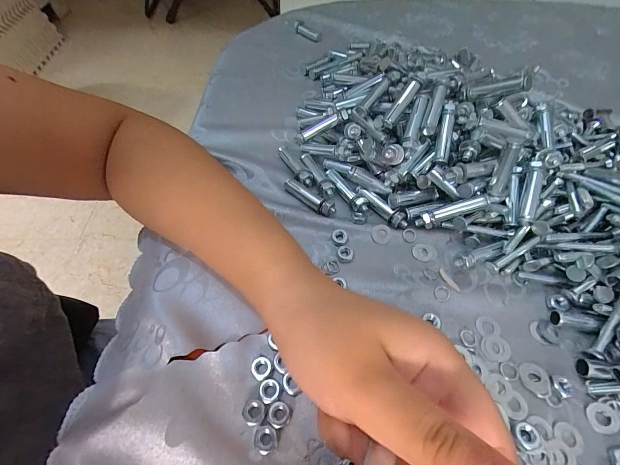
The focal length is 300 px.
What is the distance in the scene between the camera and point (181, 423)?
171mm

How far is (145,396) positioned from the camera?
17.8cm

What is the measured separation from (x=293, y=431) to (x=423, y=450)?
0.105m

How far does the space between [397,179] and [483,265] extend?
97 mm

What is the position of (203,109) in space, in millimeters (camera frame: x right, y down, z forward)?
(-124, -143, 348)

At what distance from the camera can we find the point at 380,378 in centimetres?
10.9

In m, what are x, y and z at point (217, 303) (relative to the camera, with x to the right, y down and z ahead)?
(-0.067, 0.051, 0.214)

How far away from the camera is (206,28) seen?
206.9 cm

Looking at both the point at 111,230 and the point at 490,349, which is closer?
the point at 490,349

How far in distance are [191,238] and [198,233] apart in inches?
0.63

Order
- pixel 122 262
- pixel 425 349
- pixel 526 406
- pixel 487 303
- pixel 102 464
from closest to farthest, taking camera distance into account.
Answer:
pixel 425 349, pixel 102 464, pixel 526 406, pixel 487 303, pixel 122 262

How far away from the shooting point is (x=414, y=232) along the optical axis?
25.1cm

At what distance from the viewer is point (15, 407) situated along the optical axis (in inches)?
9.19

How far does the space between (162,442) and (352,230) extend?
0.189 meters

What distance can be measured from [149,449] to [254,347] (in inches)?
2.97

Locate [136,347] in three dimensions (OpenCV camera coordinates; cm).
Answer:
(-11.5, 7.7, 19.9)

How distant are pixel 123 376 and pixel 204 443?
2.74 inches

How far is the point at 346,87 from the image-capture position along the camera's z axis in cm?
31.4

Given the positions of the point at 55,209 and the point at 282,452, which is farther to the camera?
the point at 55,209

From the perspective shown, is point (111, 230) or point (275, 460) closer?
point (275, 460)

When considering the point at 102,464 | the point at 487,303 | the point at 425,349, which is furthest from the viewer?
the point at 487,303

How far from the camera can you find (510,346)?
20.4cm

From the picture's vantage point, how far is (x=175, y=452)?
16.4 centimetres
